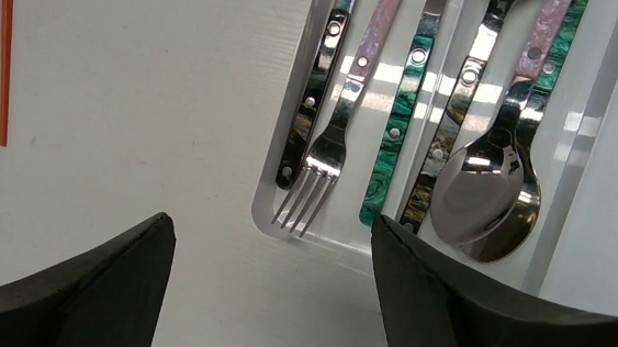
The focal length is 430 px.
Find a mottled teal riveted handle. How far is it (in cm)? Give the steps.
Pixel: (423, 43)
Opposite edges: (366, 225), (426, 35)
Apparent size = sqrt((426 - 366)**2 + (225 - 35)**2) = 199 px
Actual size ~ 11.7 cm
Distance = focal length * actual size / apparent size = 430 * 11.7 / 199 = 25.3 cm
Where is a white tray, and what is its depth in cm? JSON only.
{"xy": [579, 103], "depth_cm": 23.2}
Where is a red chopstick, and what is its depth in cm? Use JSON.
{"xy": [6, 101], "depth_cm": 35.3}
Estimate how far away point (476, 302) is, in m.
0.075
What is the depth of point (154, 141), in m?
0.315
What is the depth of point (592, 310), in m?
0.233
